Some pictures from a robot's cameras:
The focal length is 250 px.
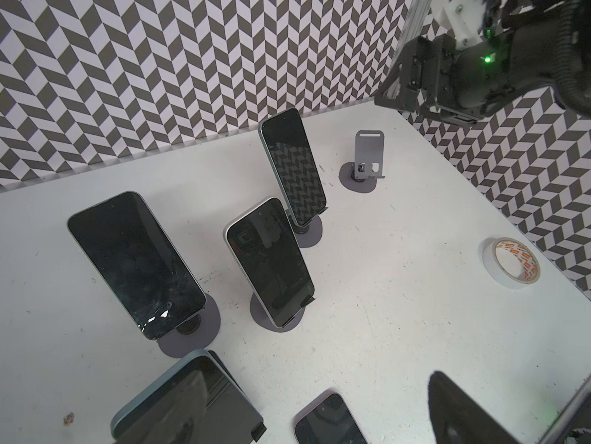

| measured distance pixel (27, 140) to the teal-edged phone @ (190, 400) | 57.0cm |
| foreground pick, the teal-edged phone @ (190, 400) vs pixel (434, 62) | the teal-edged phone @ (190, 400) |
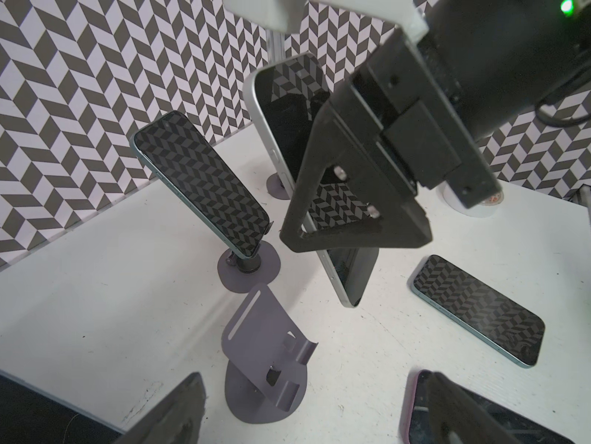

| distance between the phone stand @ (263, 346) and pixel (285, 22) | 19.0cm |
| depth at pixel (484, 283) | 30.2cm |
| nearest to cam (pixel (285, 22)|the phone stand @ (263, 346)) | pixel (285, 22) |
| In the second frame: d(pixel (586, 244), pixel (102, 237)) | 73.5cm |
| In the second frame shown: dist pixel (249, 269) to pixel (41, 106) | 33.7cm |
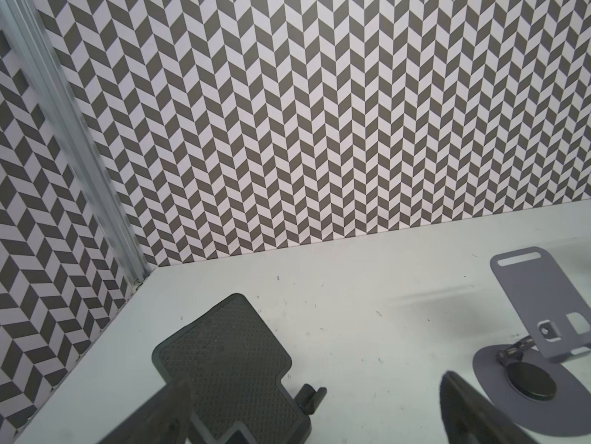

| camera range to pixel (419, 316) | 29.5cm |
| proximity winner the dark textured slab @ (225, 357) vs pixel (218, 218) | the dark textured slab @ (225, 357) |
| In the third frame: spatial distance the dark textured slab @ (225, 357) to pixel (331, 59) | 43.9cm |
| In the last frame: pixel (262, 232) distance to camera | 52.9cm |
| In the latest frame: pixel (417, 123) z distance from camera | 47.1cm |
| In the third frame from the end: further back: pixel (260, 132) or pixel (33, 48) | pixel (33, 48) |
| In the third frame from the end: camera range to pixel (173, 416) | 7.2cm |
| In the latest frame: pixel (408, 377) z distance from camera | 22.8cm |
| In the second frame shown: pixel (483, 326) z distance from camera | 26.6cm |
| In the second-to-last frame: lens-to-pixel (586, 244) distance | 35.1cm |
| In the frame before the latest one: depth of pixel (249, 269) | 33.6cm |
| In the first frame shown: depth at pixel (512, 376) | 33.5cm |
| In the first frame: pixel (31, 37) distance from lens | 38.0cm |
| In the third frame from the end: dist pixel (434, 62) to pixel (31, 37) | 51.7cm |
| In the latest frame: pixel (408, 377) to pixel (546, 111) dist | 57.1cm |
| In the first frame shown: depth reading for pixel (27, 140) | 44.9cm |
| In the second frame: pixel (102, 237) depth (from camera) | 39.0cm |
